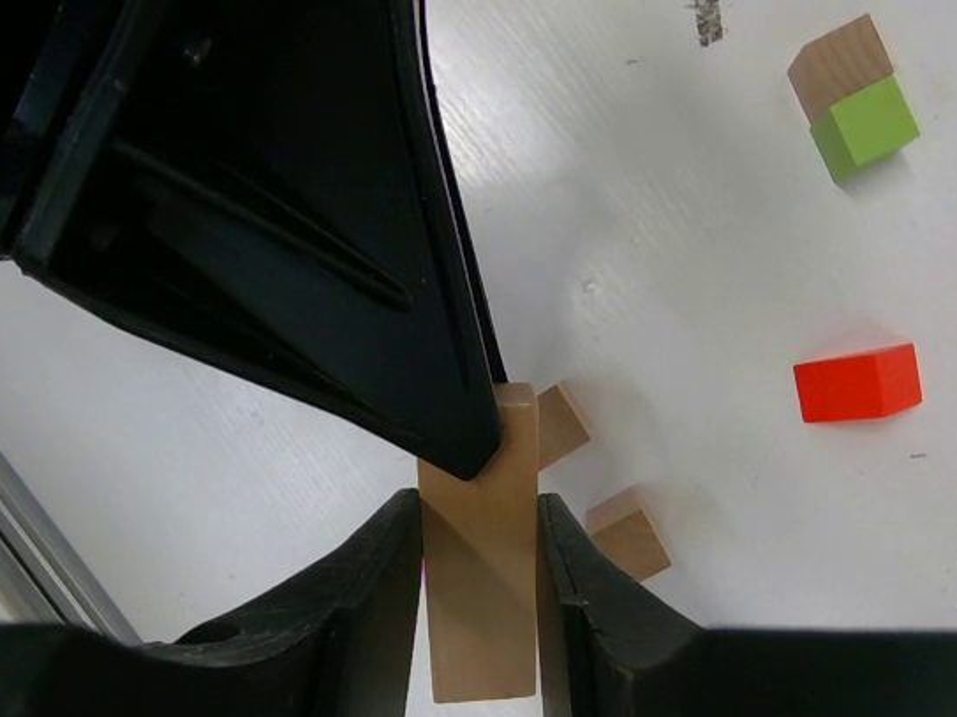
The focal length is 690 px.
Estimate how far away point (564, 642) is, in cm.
7.1
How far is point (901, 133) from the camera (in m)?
0.253
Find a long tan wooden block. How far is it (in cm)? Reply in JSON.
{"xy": [480, 524], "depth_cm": 14.3}
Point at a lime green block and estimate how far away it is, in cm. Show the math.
Location: (867, 124)
Opposite edges: (848, 96), (880, 159)
Size in the image = sqrt((880 - 848)^2 + (159 - 96)^2) = 71 px
Physical size: about 2.6 cm
Distance = focal length * physical size / size in the image = 690 * 2.6 / 71 = 25.3 cm
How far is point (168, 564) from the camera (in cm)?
33.6
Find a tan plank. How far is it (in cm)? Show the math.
Location: (848, 60)
Opposite edges: (823, 36), (852, 92)
Size in the image = sqrt((852 - 823)^2 + (92 - 36)^2) = 63 px
Physical size: about 2.4 cm
Distance = focal length * physical size / size in the image = 690 * 2.4 / 63 = 26.3 cm
